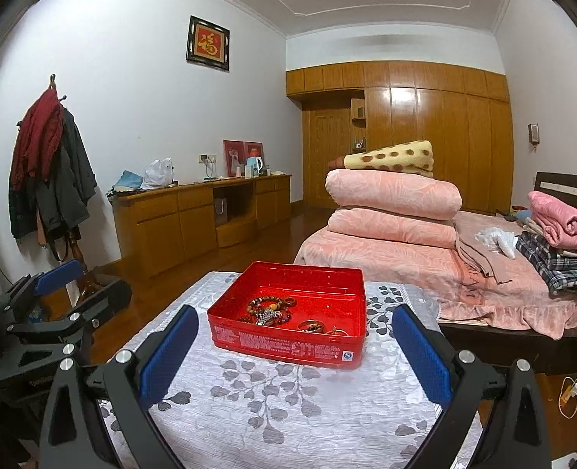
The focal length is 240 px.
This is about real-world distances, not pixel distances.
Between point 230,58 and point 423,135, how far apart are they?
2.746 m

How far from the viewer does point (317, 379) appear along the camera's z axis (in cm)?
29.0

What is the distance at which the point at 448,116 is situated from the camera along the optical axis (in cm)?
242.8

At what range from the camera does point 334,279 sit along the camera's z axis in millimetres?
511

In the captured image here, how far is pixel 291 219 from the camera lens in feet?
10.903

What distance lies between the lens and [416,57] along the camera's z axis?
237.0 centimetres

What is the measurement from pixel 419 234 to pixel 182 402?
1.027m

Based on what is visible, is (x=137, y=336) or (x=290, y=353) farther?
(x=137, y=336)

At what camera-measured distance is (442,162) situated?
266.4 cm

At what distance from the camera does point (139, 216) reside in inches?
55.19

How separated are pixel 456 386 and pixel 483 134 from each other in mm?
3699

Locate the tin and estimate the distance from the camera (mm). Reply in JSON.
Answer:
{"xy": [287, 345], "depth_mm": 316}

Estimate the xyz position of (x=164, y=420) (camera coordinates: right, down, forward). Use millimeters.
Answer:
(-162, 234, 200)

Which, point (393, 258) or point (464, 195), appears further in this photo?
point (464, 195)

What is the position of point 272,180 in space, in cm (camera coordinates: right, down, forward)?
(-18.6, -62.6, 272.2)

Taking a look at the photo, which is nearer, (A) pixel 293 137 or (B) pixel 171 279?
(B) pixel 171 279

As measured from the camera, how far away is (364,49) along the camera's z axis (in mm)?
2704

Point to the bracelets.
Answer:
[268, 311]

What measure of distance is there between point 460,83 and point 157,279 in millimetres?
4268
